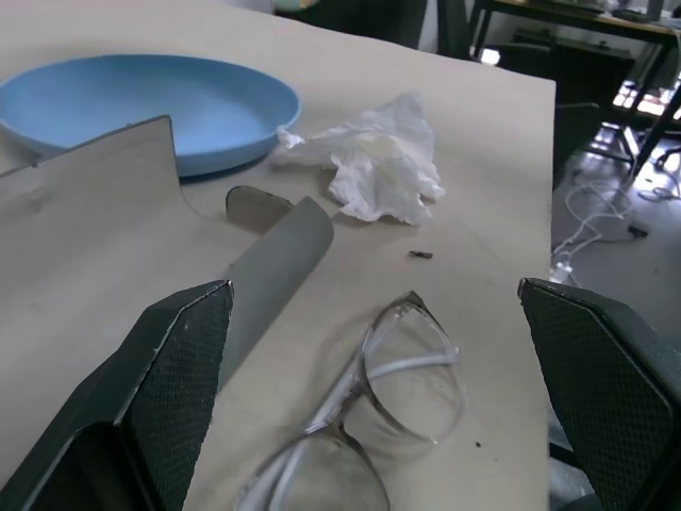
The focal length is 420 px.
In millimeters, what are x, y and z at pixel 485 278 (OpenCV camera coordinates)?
(70, 10, 200)

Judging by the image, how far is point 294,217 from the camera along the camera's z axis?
0.535 feet

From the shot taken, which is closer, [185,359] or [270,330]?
[185,359]

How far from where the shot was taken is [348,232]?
8.56 inches

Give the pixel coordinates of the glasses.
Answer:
(349, 400)

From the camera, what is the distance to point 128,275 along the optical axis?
162mm

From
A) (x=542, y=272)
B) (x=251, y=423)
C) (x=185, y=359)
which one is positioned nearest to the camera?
(x=185, y=359)

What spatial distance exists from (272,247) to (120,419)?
9.8 centimetres

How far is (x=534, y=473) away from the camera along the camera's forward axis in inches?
4.88

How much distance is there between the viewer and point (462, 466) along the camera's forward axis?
0.123m

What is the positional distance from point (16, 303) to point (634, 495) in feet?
0.558

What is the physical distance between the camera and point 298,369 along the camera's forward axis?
0.143 meters

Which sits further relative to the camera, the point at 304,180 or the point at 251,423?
the point at 304,180

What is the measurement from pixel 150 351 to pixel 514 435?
118 millimetres

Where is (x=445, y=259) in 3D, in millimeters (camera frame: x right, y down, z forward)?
(53, 1, 210)

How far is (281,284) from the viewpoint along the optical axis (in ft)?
0.497

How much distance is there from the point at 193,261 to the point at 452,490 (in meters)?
0.127

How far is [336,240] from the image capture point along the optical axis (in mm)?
211
